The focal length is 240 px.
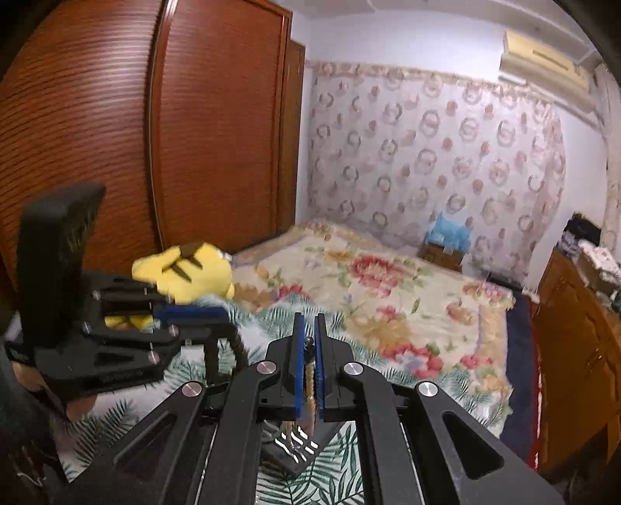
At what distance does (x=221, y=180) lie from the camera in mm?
1006

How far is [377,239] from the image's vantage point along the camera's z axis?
2.133 m

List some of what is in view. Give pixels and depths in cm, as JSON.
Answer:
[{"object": "yellow plush toy", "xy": [186, 268], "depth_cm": 70.4}]

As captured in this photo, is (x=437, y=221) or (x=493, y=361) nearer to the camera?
(x=493, y=361)

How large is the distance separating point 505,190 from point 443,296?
1.181m

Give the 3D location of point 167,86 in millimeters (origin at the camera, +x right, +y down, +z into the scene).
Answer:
(-526, -651, 583)

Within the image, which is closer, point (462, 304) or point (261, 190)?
point (462, 304)

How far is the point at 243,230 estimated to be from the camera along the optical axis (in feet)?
4.050

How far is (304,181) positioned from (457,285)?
175.9 cm

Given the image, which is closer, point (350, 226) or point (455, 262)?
point (455, 262)

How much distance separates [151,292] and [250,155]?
110.0 centimetres

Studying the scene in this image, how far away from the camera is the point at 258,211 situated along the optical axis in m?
1.290

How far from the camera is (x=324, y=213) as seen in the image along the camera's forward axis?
2348mm

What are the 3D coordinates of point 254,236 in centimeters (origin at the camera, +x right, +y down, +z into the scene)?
(-31.1, -14.6, 132.6)

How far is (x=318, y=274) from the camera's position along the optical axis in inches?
43.57

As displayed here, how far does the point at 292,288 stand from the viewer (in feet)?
3.254

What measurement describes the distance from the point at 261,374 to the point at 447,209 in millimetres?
2035

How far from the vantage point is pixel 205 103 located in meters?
0.762
